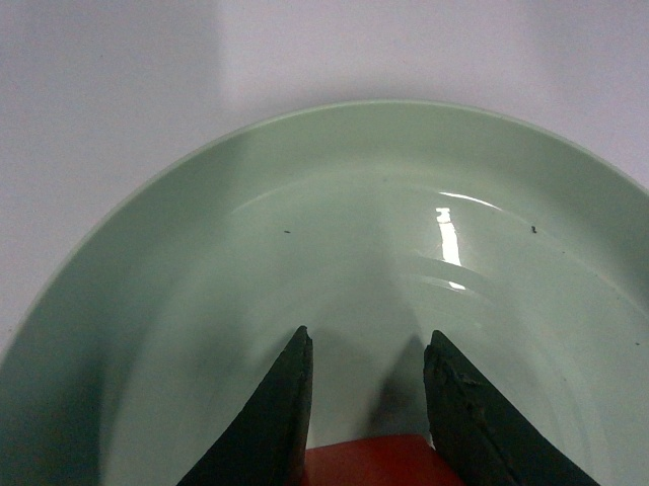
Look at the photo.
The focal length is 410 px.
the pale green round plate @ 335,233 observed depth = 0.108 meters
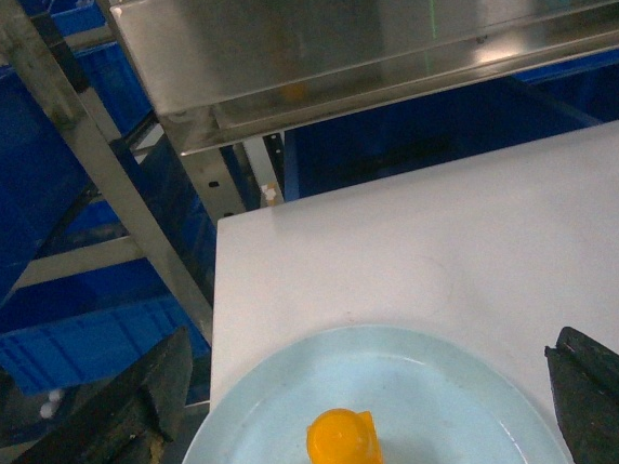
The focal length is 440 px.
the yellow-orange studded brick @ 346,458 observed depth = 0.162 meters
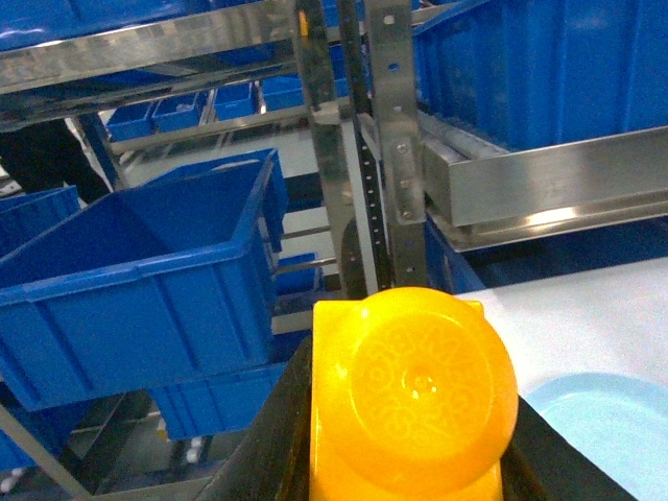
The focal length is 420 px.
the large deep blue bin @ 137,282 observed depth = 0.430 meters
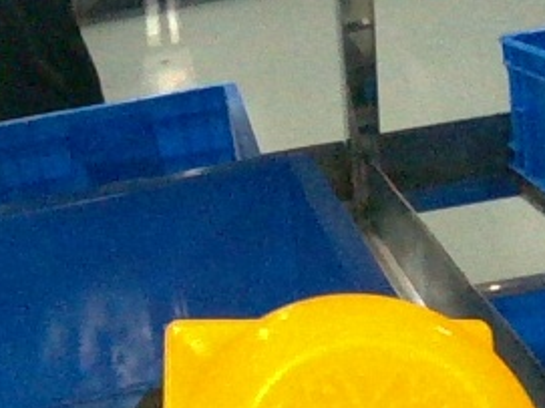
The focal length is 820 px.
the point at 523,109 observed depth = 0.950 meters
